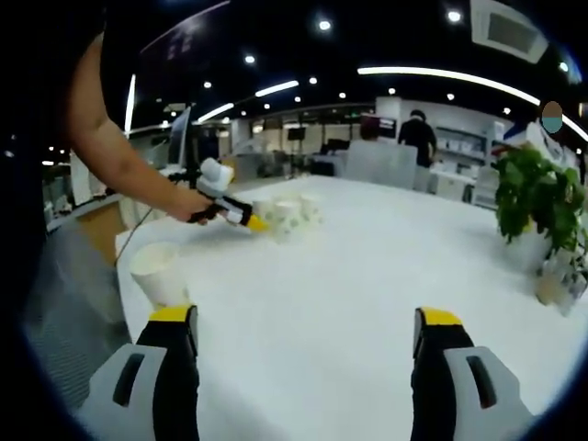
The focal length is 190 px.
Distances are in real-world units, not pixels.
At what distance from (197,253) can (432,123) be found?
17.601ft

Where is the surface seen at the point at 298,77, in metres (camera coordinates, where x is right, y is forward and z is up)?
(-0.120, 3.664, 3.439)

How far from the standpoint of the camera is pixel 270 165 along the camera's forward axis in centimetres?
556.4

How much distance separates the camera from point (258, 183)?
481.2 centimetres

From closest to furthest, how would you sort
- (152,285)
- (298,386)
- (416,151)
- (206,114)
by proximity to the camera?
(298,386) → (152,285) → (416,151) → (206,114)

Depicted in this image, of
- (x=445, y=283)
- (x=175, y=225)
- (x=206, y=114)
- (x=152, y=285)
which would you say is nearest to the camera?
(x=152, y=285)

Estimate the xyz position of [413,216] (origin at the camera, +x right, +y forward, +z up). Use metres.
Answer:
(0.371, 0.580, 0.024)

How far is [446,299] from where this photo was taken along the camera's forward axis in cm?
22.8

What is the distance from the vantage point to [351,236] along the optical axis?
0.45 m

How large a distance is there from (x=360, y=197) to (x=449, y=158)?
4.52m

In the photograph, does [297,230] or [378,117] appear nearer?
[297,230]

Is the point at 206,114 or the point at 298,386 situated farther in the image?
the point at 206,114

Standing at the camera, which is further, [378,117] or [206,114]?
[206,114]

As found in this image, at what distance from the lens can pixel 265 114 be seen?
5.00 m

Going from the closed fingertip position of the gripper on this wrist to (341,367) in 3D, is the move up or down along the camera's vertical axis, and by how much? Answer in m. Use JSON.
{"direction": "down", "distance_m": 0.094}

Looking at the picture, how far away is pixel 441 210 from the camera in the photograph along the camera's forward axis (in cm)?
64.8

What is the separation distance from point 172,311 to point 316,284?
232 mm

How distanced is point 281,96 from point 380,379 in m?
6.18

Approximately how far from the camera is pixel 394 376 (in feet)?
0.45

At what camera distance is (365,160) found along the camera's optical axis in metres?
1.12

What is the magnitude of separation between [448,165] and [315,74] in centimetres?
381.4

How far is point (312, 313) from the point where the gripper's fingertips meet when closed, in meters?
0.12

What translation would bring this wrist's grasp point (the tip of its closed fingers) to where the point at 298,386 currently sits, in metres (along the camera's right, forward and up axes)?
(-0.016, 0.012, -0.102)

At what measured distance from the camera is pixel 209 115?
15.511ft

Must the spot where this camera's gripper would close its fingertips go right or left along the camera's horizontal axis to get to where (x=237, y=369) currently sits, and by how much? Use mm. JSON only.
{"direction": "left", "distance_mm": 80}

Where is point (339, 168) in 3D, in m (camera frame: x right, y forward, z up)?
(0.805, 4.166, 1.217)

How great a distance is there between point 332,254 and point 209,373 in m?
0.30
